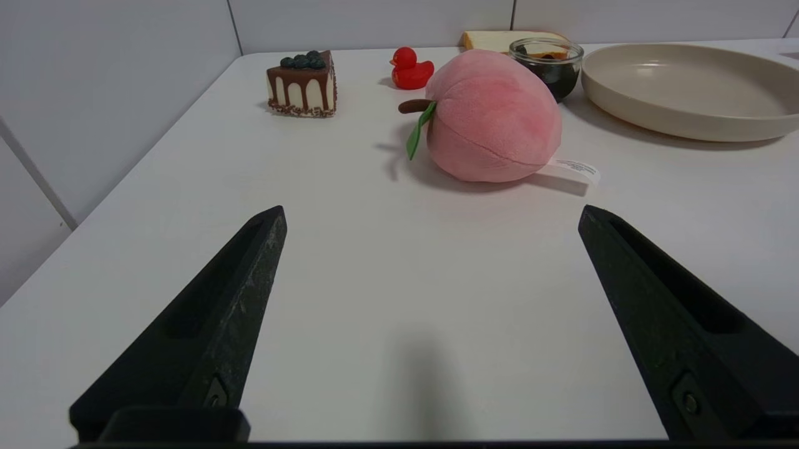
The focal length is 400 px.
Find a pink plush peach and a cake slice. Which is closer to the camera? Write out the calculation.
Pink plush peach: at (495, 122), depth ≈ 27.9 cm
Cake slice: at (301, 82), depth ≈ 40.7 cm
Compare the depths: 27.9 < 40.7
Closer to the camera: pink plush peach
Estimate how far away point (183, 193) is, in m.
0.331
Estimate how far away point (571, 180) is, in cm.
31.8
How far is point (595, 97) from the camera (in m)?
0.398
